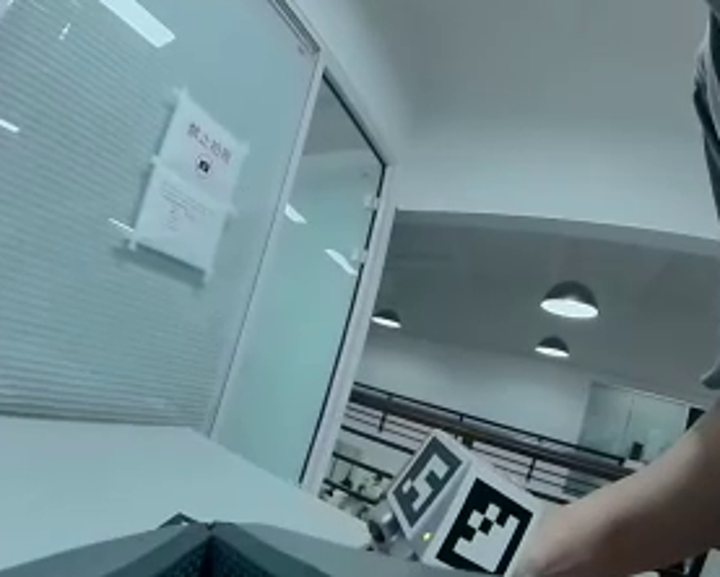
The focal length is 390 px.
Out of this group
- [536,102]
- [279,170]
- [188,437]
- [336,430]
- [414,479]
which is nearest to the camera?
[414,479]

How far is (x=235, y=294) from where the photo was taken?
4.306 feet

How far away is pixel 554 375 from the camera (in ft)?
20.650

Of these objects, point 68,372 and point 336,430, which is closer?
point 68,372

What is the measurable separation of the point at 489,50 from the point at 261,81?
202.3 cm

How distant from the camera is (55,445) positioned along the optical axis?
58.2 cm

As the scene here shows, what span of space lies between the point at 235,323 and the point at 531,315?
5.516 metres

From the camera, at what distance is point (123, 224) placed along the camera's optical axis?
0.882 meters

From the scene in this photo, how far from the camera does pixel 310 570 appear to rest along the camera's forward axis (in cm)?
7.4

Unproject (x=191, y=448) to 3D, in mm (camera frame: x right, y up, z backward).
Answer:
(-426, -429, -916)

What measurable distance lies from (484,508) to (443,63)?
308.3cm

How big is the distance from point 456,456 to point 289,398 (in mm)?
1704

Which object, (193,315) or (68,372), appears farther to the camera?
(193,315)

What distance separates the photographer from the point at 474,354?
22.113 ft

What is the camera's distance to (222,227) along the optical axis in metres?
1.207

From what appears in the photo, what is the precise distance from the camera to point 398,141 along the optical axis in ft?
8.016

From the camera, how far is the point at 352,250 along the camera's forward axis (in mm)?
2205

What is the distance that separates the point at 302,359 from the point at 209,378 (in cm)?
69.3

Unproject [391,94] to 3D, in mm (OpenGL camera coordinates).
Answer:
(228, 1135, -2306)

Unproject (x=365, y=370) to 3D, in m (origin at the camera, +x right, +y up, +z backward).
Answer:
(0.125, -1.458, -7.133)

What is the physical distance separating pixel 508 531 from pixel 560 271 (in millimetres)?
5248

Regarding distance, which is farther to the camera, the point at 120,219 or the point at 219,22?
the point at 219,22

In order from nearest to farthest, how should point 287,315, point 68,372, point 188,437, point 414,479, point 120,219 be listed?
point 414,479 → point 68,372 → point 120,219 → point 188,437 → point 287,315
